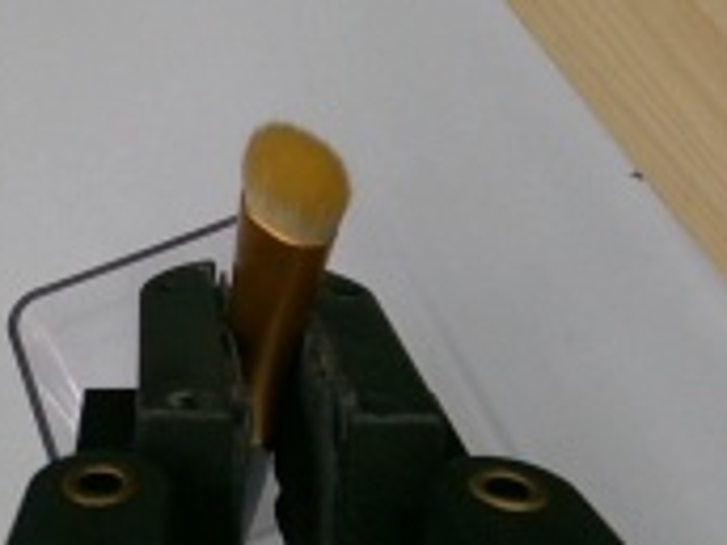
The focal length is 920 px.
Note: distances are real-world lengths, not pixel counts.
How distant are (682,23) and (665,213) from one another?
0.345 ft

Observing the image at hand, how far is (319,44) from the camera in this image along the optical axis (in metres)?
0.342

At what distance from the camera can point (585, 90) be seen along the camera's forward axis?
1.233 ft

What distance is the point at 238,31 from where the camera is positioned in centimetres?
34.1

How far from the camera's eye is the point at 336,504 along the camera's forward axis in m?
0.077

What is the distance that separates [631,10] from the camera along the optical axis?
0.393 meters

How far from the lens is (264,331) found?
0.288 ft

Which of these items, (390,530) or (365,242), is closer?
(390,530)

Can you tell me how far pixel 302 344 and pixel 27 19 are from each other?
0.291 metres

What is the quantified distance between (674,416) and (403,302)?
0.276 ft

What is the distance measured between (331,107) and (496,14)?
73 mm

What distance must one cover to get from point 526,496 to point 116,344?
8.99 inches

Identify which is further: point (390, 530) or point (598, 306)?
point (598, 306)

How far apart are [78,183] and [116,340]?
6.1 centimetres

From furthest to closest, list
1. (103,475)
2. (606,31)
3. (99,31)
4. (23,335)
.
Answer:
(606,31) > (99,31) > (23,335) > (103,475)

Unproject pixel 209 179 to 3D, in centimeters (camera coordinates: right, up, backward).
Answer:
(-5.3, 3.2, -31.3)

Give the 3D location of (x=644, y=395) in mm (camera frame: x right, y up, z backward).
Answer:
(81, -37, -299)

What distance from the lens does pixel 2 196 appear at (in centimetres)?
30.1

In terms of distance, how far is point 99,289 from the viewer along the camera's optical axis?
291mm

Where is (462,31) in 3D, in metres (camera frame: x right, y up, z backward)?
(0.034, 0.088, -0.351)

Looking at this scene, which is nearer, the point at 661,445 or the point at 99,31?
the point at 661,445

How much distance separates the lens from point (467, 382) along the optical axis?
0.293 meters

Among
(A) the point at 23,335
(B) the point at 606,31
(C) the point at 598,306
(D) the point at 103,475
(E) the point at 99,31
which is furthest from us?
(B) the point at 606,31
